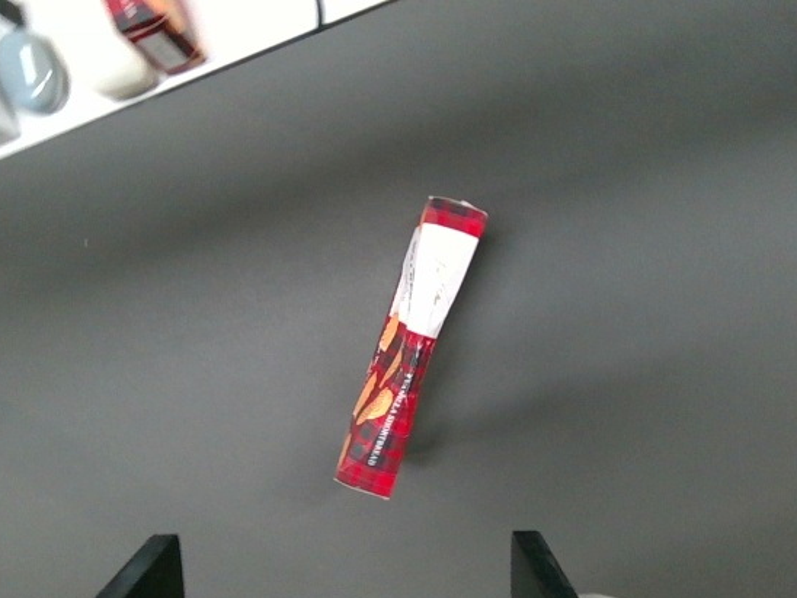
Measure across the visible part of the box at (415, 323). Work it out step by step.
True size ≈ 20.8 cm
Opposite edges: (358, 489), (458, 202)
Size in pixels = √((458 - 358)² + (489 - 202)²) = 304 px
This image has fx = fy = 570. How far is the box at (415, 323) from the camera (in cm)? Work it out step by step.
Depth = focal length · true size / size in pixels = 570 · 20.8 / 304 = 39.0 cm
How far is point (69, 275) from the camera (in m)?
0.495
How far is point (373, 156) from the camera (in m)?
0.474
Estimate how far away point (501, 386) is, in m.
0.489
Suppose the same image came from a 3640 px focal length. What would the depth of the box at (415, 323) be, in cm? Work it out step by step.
Depth = focal length · true size / size in pixels = 3640 · 20.8 / 304 = 249.1 cm
